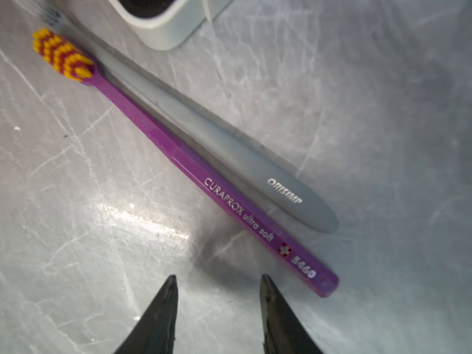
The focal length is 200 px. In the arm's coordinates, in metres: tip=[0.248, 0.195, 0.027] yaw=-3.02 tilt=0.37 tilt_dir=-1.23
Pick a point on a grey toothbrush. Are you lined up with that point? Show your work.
Grey toothbrush: at (218, 134)
Going straight down, the gripper lands at: (222, 266)
Error right in the picture ≈ -0.003 m
Error up in the picture ≈ 0.068 m
Picture right, in the arm's axes = (cos(yaw), sin(yaw)) = (cos(-3.02), sin(-3.02)) = (-0.993, -0.121)
Picture up, in the arm's axes = (-sin(yaw), cos(yaw)) = (0.121, -0.993)
Move = error right · picture right + error up · picture up = -0.003 · (-0.993, -0.121) + 0.068 · (0.121, -0.993) = (0.011, -0.067) m
New position = tip + move = (0.248, 0.195) + (0.011, -0.067) = (0.259, 0.128) m
Distance to move = √(0.011² + (-0.067)²) = 0.068 m
Lined up (within 0.02 m)? 0.068 ≥ 0.02, so no
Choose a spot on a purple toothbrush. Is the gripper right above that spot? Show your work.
Purple toothbrush: at (175, 149)
Going straight down, the gripper lands at: (222, 266)
Error right in the picture ≈ -0.024 m
Error up in the picture ≈ 0.060 m
Picture right, in the arm's axes = (cos(yaw), sin(yaw)) = (cos(-3.02), sin(-3.02)) = (-0.993, -0.121)
Picture up, in the arm's axes = (-sin(yaw), cos(yaw)) = (0.121, -0.993)
Move = error right · picture right + error up · picture up = -0.024 · (-0.993, -0.121) + 0.060 · (0.121, -0.993) = (0.031, -0.057) m
New position = tip + move = (0.248, 0.195) + (0.031, -0.057) = (0.279, 0.138) m
Distance to move = √(0.031² + (-0.057)²) = 0.065 m
Lined up (within 0.02 m)? 0.065 ≥ 0.02, so no
